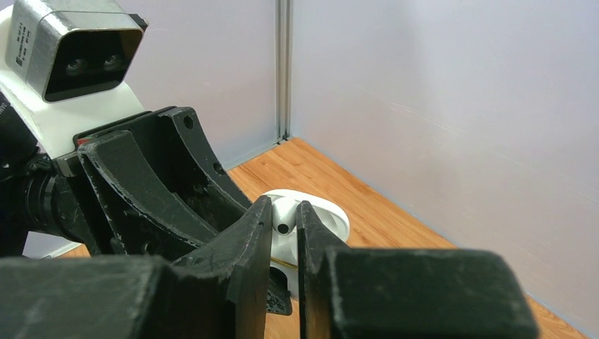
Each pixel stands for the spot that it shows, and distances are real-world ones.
Now find how far the spot at pixel 390,183 is from the spot at pixel 249,124.
Answer:
It comes to 0.413 m.
In this picture, how far from the camera is the white earbud at 281,220?
Answer:
That's 0.145 m.
depth of the spot at pixel 390,183
Answer:
Approximately 0.712 m.
Measure the spot at pixel 95,196 to the spot at pixel 34,16, straight line.
Answer:
Looks like 0.079 m.
